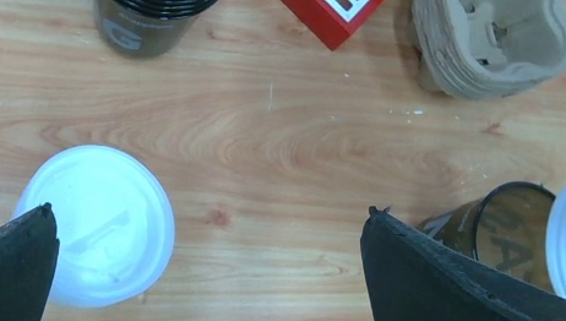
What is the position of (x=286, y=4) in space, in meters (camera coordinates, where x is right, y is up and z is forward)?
(0.001, 0.127, 0.433)

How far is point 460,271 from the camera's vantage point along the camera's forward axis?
104mm

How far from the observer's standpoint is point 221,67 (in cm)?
40.0

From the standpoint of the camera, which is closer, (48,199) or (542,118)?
(48,199)

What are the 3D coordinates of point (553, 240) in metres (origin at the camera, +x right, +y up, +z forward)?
(0.143, -0.043, 0.303)

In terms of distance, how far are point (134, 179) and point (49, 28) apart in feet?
0.442

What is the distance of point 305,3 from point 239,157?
13.3cm

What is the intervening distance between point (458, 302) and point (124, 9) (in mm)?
247

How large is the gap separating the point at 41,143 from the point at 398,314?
0.943 feet

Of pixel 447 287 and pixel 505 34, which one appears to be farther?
pixel 505 34

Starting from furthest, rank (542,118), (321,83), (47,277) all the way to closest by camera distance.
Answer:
(542,118)
(321,83)
(47,277)

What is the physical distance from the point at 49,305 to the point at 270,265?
152 millimetres

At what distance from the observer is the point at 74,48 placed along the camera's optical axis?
0.359 meters

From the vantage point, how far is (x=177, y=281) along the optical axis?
0.353m

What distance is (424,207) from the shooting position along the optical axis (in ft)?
1.451

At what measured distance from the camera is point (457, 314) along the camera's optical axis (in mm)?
97

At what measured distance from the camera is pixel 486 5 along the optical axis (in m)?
0.455

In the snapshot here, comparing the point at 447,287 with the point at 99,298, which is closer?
the point at 447,287

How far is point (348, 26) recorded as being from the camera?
0.413 m

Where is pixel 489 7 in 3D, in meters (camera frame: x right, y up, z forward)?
(0.166, 0.125, 0.456)

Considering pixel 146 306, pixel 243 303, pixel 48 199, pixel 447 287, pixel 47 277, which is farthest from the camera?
pixel 243 303

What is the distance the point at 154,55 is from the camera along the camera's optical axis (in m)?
0.371

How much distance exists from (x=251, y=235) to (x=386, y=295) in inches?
9.96
